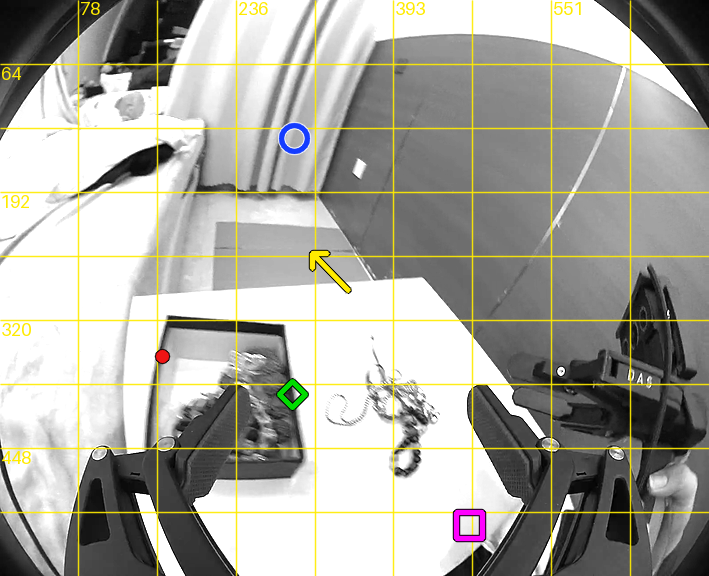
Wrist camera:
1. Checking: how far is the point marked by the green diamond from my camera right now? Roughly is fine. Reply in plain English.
The z-distance from the camera to the point marked by the green diamond is 17 cm.
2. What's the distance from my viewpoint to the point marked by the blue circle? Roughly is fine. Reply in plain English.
From the viewpoint of this photo, the point marked by the blue circle is 127 cm away.
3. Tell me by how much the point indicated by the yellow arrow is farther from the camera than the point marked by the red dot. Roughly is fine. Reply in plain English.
The point indicated by the yellow arrow is farther from the camera than the point marked by the red dot by 103 cm.
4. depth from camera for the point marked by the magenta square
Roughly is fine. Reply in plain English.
The camera sees the point marked by the magenta square at a depth of 17 cm.
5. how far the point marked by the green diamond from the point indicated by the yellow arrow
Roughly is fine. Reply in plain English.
Straight-line distance, the point marked by the green diamond to the point indicated by the yellow arrow: 107 cm.
